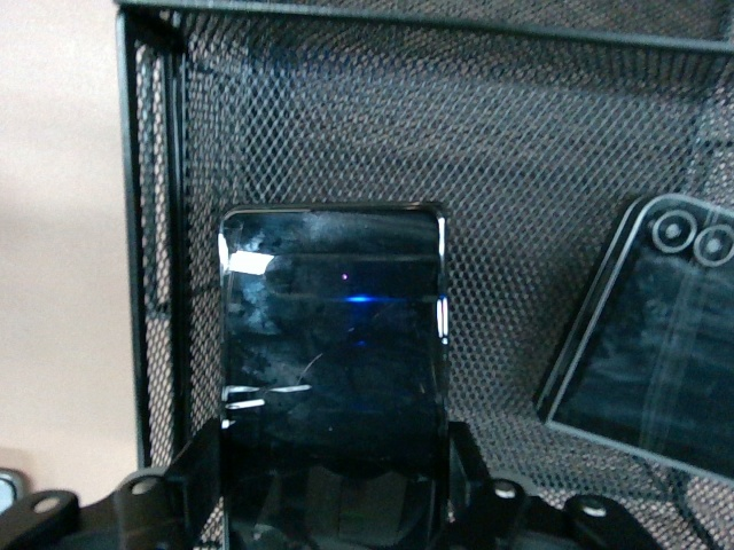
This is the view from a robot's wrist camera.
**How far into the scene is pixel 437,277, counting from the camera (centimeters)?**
14.3

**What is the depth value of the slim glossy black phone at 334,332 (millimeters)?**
144

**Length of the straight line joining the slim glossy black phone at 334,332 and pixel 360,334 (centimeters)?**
0.9

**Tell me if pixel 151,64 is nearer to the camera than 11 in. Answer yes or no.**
yes

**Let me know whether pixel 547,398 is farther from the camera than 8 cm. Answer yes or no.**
yes

